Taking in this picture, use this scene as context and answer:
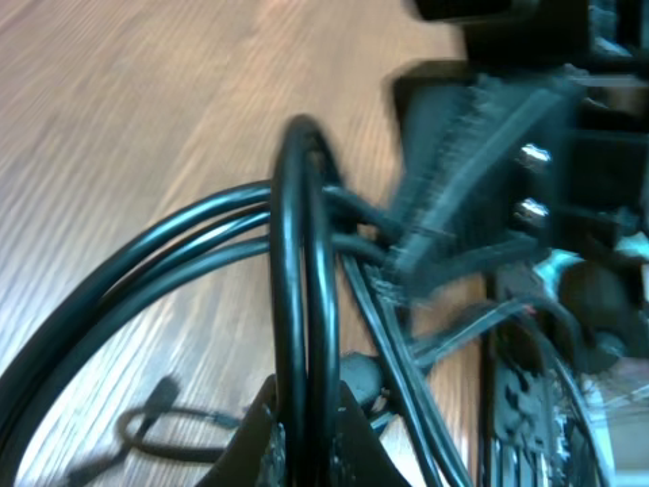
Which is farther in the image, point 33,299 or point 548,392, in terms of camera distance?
point 548,392

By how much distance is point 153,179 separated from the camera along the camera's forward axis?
414 mm

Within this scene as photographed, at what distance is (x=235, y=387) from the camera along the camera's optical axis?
1.188 feet

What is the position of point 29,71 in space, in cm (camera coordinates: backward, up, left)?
(-41.2, 16.6, 28.4)

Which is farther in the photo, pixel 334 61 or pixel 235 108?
pixel 334 61

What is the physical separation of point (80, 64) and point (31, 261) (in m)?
0.220

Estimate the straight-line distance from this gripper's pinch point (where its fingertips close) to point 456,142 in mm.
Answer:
93

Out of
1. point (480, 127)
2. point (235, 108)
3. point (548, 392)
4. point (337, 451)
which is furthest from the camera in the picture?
point (235, 108)

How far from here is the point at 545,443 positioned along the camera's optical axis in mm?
422

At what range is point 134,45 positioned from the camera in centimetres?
47.5

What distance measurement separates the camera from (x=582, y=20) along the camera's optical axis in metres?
0.145

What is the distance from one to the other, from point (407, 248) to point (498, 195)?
3.9 cm

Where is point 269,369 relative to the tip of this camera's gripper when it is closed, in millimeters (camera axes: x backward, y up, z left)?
(-285, -76, 45)

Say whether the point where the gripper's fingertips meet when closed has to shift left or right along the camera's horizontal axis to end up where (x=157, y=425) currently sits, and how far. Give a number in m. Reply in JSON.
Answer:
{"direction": "left", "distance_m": 0.123}

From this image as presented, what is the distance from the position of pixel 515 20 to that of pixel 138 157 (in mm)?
362

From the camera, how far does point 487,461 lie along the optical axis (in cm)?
41.2

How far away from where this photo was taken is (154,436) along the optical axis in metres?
0.323

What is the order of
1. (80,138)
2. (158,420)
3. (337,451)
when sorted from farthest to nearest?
(80,138) > (158,420) > (337,451)

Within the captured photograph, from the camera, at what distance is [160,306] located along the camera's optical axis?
36.6cm

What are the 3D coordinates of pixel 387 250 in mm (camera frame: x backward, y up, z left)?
(-127, -2, -18)

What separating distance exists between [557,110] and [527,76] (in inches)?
0.67

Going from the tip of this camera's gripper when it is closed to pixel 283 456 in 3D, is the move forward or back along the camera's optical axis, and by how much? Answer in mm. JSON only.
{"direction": "back", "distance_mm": 21}

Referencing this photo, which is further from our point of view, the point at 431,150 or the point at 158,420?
the point at 158,420

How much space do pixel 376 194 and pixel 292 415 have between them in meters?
0.462

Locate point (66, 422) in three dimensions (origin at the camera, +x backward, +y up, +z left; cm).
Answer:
(-30.5, -12.7, 18.3)

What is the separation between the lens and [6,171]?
1.192 feet
